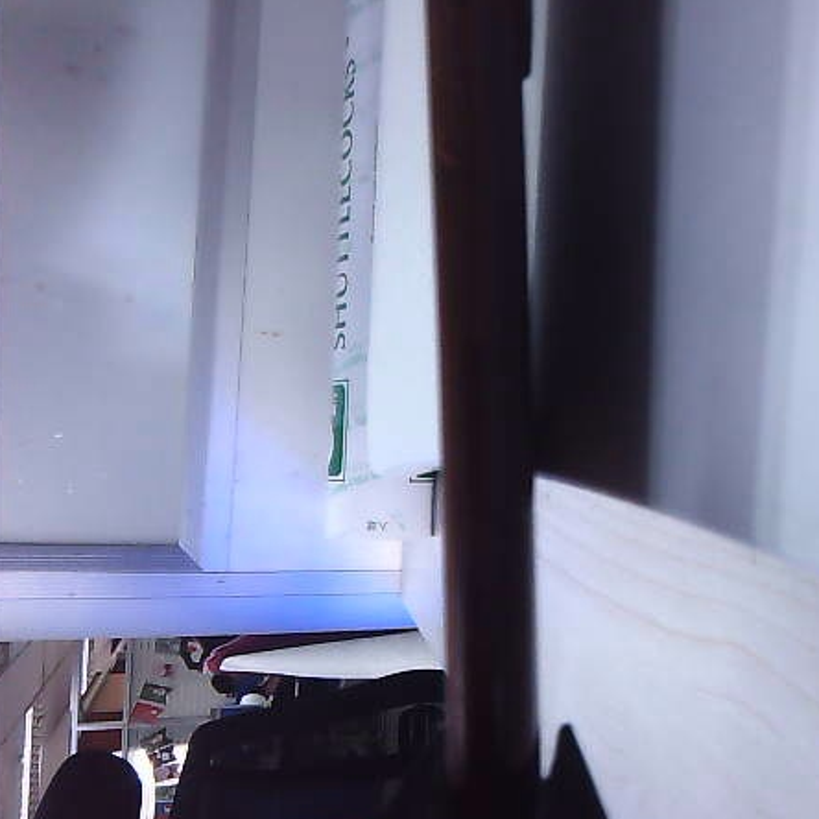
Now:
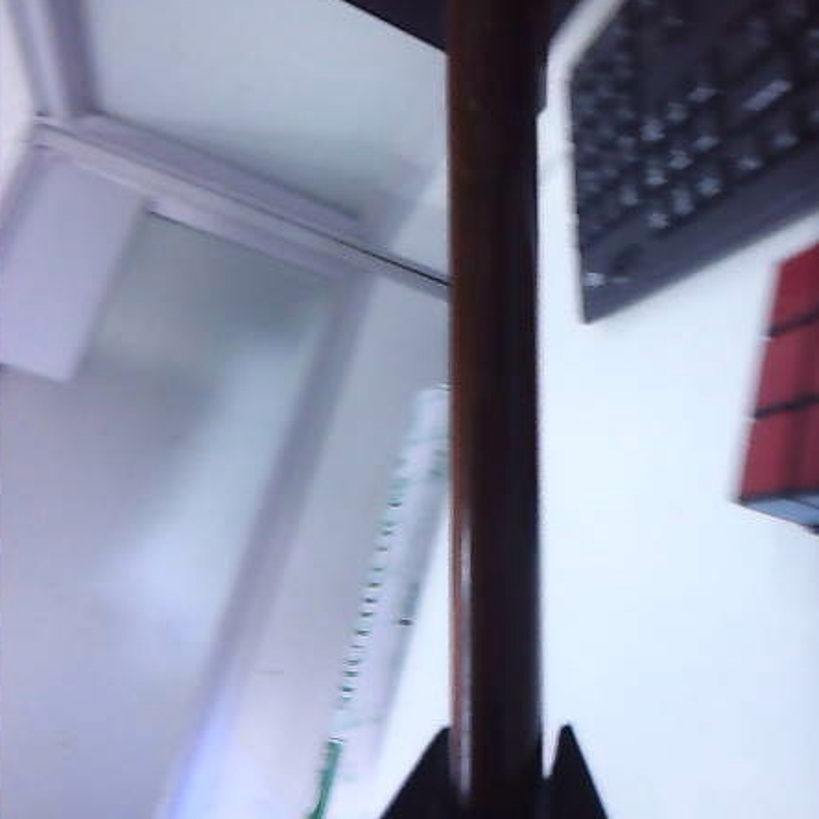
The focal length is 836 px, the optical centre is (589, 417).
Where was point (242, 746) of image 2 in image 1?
[257, 417]
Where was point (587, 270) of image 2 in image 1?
out of view
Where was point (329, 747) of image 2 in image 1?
[335, 391]
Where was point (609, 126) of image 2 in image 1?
out of view
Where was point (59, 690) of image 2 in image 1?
[34, 383]
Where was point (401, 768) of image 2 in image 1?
[380, 369]
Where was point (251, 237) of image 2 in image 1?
out of view
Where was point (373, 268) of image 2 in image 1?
out of view
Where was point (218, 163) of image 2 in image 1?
out of view
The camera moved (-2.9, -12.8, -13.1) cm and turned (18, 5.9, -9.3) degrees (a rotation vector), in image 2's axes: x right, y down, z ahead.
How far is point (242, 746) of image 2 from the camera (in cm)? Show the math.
In image 1: (257, 417)
Lens distortion: small
With the camera's turn undone = (257, 417) rotated by (-18, -5.9, 9.3) degrees = (118, 626)
Shift in x = 118 − 242 = -124 px
Pixels from centre = 118 − 589 = -471 px
Depth = (focal length × move right − pixels from centre × move ahead) / shift = (836 × (-2.9) − (-471) × (-13.1)) / (-124) = (-2424.4 − 6170.1) / (-124) = -8594.5 / (-124) = 69.3 cm
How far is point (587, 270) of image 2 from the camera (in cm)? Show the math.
In image 1: out of view, so can't triangulate
Estimated depth ≈ 43.6 cm
